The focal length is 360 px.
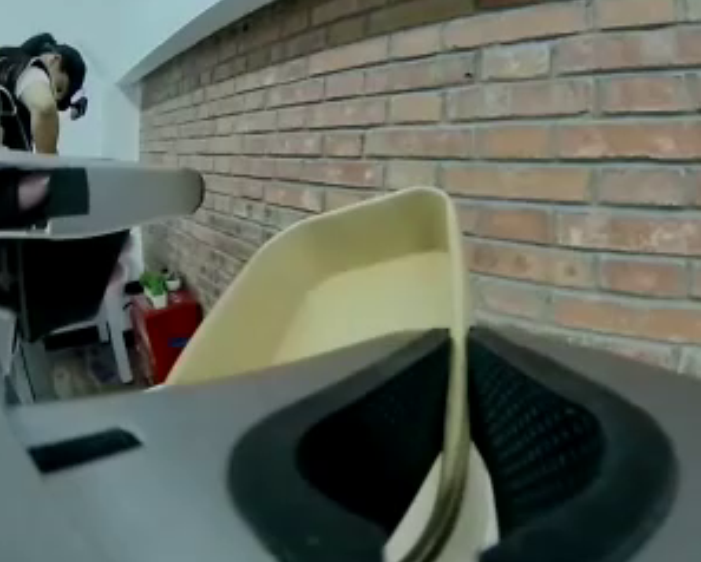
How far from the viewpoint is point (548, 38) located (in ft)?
1.115

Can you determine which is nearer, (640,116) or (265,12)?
(640,116)

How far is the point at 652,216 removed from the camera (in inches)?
12.63

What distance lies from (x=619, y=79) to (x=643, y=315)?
0.306 meters

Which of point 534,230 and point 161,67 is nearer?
point 534,230

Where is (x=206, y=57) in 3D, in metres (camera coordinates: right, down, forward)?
(-0.529, -0.691, 1.057)

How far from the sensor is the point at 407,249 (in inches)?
7.60

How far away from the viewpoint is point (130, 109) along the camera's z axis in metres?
1.723

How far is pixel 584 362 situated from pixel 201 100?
1.323 m

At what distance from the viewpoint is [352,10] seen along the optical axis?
22.26 inches

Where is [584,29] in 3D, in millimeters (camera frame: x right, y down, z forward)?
(283, -303, 301)

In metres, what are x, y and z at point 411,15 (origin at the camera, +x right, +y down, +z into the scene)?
(0.080, -0.433, 0.477)

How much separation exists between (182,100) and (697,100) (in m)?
1.523

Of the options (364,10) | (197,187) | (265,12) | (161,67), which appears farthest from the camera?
(161,67)

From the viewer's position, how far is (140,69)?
53.84 inches

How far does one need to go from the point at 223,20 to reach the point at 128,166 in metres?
0.933

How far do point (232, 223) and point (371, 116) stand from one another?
1.993 ft

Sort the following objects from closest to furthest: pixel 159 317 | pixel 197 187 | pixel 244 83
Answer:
pixel 197 187 → pixel 244 83 → pixel 159 317

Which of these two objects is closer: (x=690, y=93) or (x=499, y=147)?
(x=690, y=93)

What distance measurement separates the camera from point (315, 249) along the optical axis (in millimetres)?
210

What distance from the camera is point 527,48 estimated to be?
0.362 meters

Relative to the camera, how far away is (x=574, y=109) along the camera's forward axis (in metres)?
0.347

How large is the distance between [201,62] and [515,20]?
1118 mm
